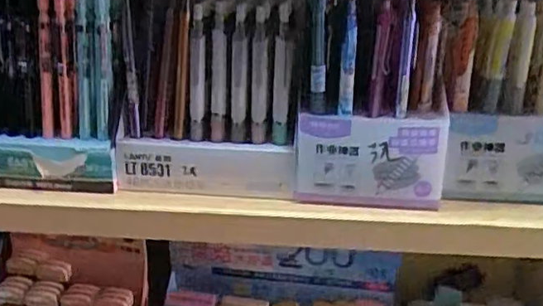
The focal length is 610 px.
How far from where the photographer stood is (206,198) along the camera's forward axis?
1.536ft

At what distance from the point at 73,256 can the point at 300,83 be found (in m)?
0.272

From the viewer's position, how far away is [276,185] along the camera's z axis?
464mm

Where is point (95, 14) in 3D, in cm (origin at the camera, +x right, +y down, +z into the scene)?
(-13.0, -10.2, 44.4)

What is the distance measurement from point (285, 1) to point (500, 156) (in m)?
0.204

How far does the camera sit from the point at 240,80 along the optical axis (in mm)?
547

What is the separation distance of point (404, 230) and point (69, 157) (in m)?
0.257

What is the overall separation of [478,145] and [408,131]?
0.061 meters

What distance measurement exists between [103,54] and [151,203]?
0.387 ft

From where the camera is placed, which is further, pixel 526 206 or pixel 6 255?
pixel 6 255

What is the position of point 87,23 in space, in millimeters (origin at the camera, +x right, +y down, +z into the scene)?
(-137, -96, 447)

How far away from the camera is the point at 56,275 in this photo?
548 mm

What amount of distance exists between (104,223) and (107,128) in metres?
0.074

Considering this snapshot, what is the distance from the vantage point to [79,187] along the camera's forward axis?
0.472 m

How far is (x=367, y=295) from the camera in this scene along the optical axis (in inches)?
23.45

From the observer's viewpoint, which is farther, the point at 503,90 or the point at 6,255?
the point at 6,255

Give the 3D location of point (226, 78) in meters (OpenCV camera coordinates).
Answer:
(-0.041, -0.068, 0.553)

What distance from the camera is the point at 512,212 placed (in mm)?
461

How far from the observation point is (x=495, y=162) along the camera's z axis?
0.467 metres

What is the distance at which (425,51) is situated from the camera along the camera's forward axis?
0.465 metres

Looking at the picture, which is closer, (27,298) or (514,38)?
(514,38)
